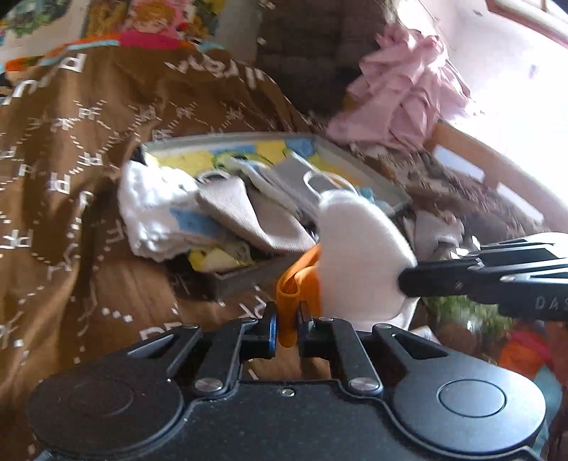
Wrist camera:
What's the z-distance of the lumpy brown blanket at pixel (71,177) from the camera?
I'd say 197 mm.

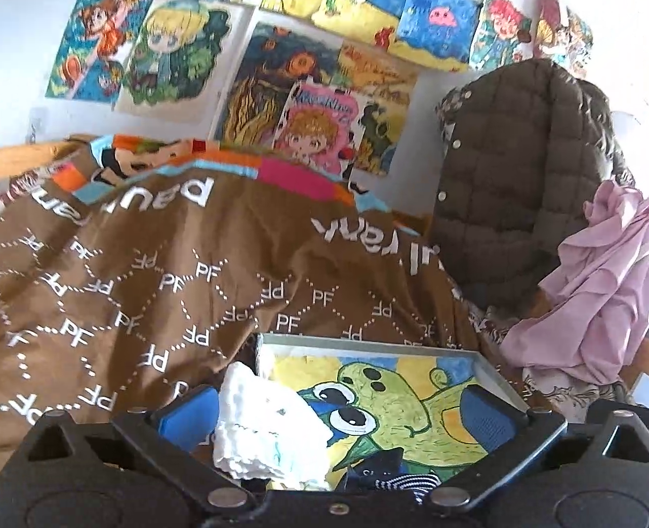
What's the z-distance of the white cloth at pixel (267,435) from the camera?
I'd say 275 mm.

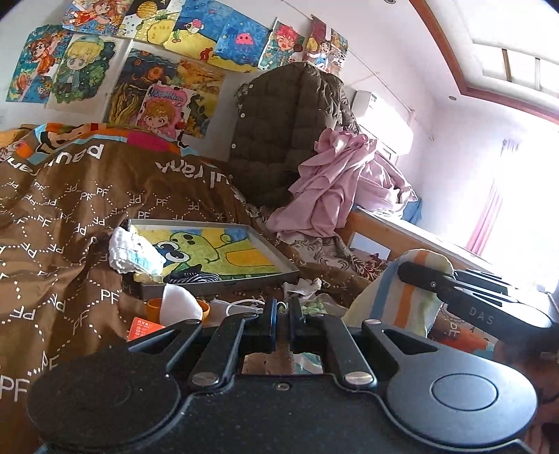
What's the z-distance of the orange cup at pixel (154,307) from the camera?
I'd say 327 mm.

